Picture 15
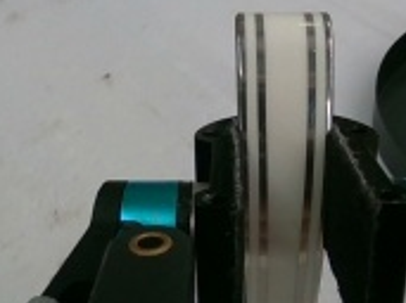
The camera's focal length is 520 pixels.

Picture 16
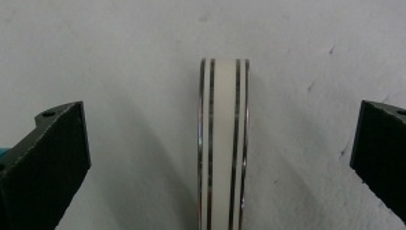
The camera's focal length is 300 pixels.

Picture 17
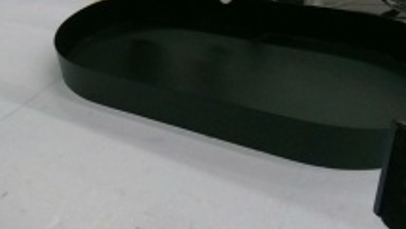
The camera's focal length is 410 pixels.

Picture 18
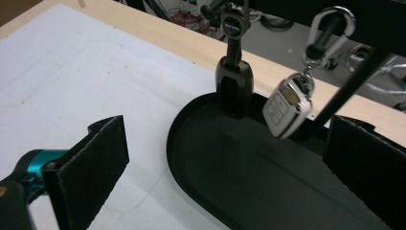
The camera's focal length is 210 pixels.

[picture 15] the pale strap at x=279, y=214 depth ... 0.10 meters.
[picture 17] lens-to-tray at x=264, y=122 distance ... 0.25 meters.
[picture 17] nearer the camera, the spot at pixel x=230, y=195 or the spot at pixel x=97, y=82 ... The spot at pixel x=230, y=195.
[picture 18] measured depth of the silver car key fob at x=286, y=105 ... 0.18 meters.
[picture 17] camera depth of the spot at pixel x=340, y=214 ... 0.22 meters.
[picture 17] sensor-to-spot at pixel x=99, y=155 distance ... 0.25 meters.
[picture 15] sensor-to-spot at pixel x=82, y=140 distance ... 0.34 meters.
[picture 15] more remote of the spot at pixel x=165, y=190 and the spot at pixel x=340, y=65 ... The spot at pixel x=340, y=65.
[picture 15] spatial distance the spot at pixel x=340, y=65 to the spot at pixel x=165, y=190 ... 0.29 meters.
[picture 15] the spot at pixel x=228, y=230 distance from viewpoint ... 0.07 meters.
